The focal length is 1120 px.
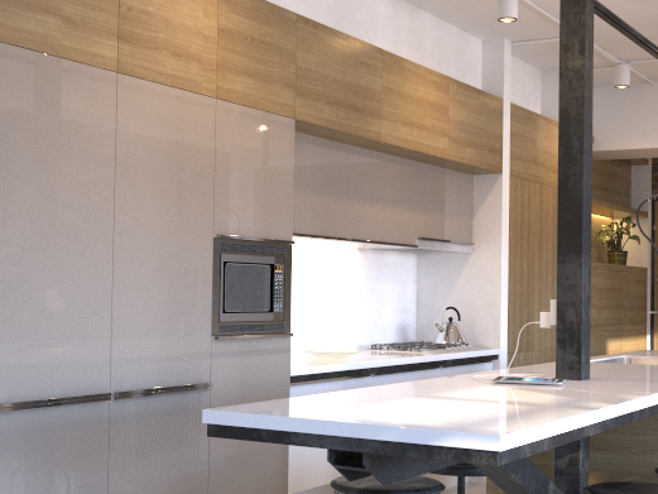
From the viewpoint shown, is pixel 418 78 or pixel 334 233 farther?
pixel 418 78

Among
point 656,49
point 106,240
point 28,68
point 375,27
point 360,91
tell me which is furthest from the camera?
point 375,27

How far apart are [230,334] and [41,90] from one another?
1.39m

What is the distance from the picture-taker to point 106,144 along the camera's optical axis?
397 centimetres

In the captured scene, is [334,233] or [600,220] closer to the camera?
[334,233]

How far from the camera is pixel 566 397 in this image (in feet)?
11.3

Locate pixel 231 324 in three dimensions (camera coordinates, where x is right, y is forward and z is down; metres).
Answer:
(-0.40, 4.63, 0.32)

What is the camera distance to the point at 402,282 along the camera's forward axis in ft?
24.0

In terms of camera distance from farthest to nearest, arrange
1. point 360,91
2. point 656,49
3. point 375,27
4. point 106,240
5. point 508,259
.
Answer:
1. point 508,259
2. point 375,27
3. point 360,91
4. point 656,49
5. point 106,240

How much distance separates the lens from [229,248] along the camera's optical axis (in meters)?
4.63

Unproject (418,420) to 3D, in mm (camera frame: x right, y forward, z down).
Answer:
(219, 2742, 424)

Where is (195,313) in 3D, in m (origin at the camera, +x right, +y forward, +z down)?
(-0.53, 4.41, 0.26)

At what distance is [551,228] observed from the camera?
26.3ft

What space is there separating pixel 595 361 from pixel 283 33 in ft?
7.18

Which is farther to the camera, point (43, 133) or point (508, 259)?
point (508, 259)

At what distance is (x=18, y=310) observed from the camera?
3.60 m

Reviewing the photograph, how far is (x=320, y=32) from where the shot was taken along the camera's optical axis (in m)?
5.25

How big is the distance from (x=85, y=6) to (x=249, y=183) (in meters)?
1.15

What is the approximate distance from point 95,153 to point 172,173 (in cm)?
43

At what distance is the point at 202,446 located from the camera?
445cm

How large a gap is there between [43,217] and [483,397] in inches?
61.0

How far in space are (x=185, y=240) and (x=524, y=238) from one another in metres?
3.71

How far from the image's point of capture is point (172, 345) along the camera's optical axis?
4285 millimetres
